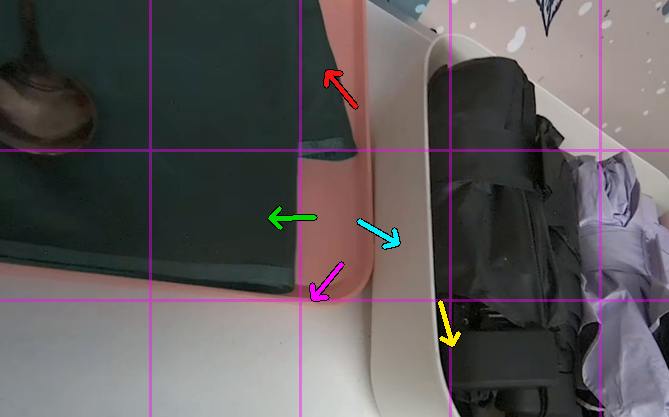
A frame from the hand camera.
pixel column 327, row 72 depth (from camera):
30.5 cm
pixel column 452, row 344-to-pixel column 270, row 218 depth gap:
6.2 cm
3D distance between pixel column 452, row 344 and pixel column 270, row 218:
11.6 cm
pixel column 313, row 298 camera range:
24.4 cm
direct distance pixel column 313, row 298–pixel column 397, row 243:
5.4 cm
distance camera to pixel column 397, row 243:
24.0 cm
